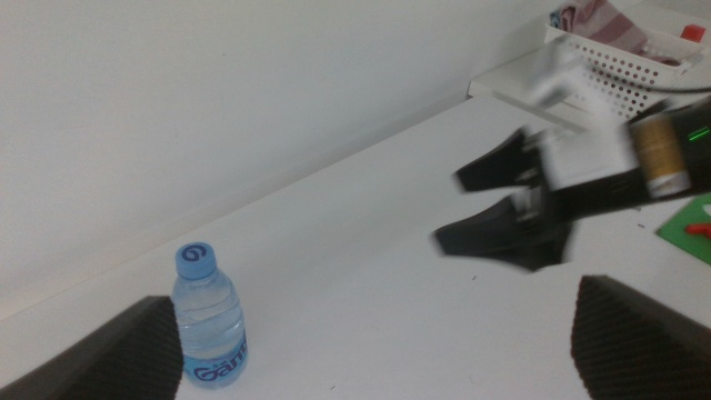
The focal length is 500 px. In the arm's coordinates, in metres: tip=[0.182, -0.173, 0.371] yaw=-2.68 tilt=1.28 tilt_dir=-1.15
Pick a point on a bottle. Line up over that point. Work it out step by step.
Bottle: pixel (206, 300)
Going straight down, the gripper lands: below the picture
Error right in the picture ≈ -0.107 m
Error up in the picture ≈ 0.211 m
Picture right, in the arm's axes = (cos(yaw), sin(yaw)) = (cos(-2.68), sin(-2.68)) = (-0.895, -0.445)
Picture up, in the arm's axes = (-sin(yaw), cos(yaw)) = (0.445, -0.895)
Move = error right * picture right + error up * picture up = -0.107 * (-0.895, -0.445) + 0.211 * (0.445, -0.895) = (0.190, -0.141) m
New position = tip + move = (0.182, -0.173) + (0.190, -0.141) = (0.372, -0.314) m
Length of the move = sqrt(0.190^2 + (-0.141)^2) = 0.237 m
Lined up before the move (within 0.02 m)? 0.237 >= 0.02, so no
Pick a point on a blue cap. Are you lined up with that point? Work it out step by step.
Blue cap: pixel (196, 262)
Going straight down, the gripper lands: below the picture
Error right in the picture ≈ -0.113 m
Error up in the picture ≈ 0.218 m
Picture right, in the arm's axes = (cos(yaw), sin(yaw)) = (cos(-2.68), sin(-2.68)) = (-0.895, -0.445)
Picture up, in the arm's axes = (-sin(yaw), cos(yaw)) = (0.445, -0.895)
Move = error right * picture right + error up * picture up = -0.113 * (-0.895, -0.445) + 0.218 * (0.445, -0.895) = (0.198, -0.145) m
New position = tip + move = (0.182, -0.173) + (0.198, -0.145) = (0.380, -0.318) m
Length of the move = sqrt(0.198^2 + (-0.145)^2) = 0.245 m
Lined up (within 0.02 m)? 0.245 >= 0.02, so no
